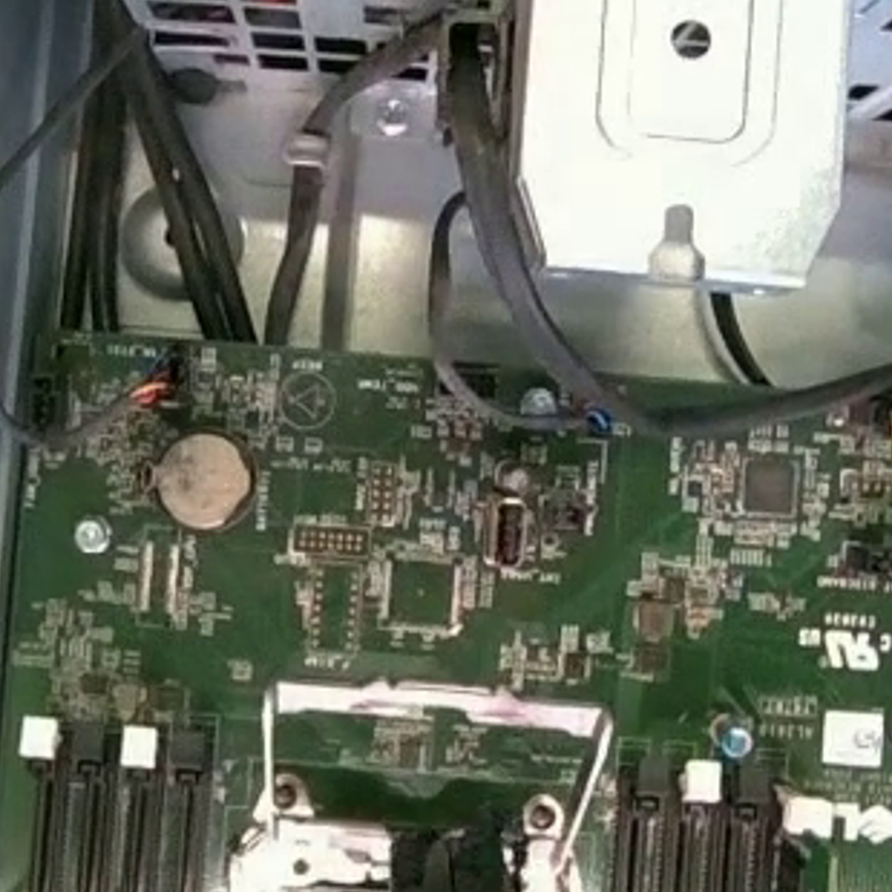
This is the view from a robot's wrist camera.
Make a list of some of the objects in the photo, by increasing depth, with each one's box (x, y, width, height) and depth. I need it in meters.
1. black cable: [708, 291, 66, 97], 0.255 m
2. black cable: [127, 40, 129, 302], 0.262 m
3. black cable: [265, 17, 178, 328], 0.264 m
4. black cable: [92, 132, 37, 202], 0.267 m

